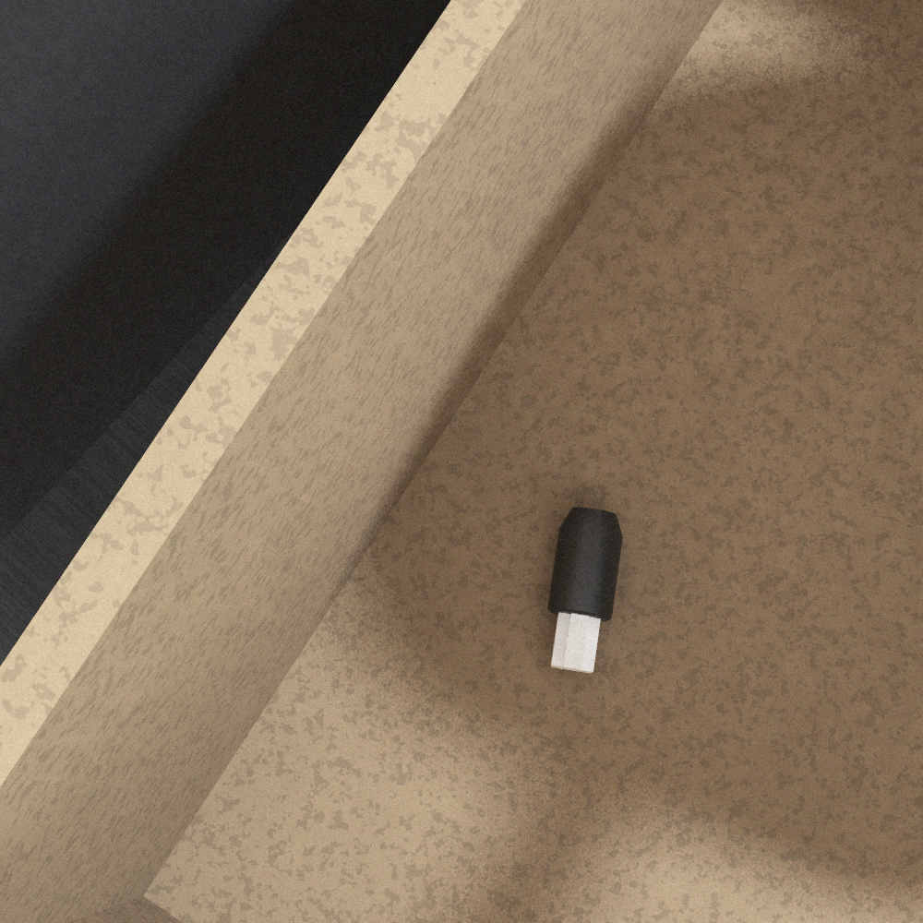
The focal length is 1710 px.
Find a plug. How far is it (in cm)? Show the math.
Pixel: (583, 584)
Edges: (571, 669), (594, 508)
Apparent size = √((594 - 571)² + (669 - 508)²) = 163 px
Actual size ≈ 4.5 cm
Distance from the camera = focal length · actual size / apparent size = 1710 · 4.5 / 163 = 47.2 cm
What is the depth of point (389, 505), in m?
0.474
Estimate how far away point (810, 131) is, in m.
0.505
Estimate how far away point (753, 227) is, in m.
0.500
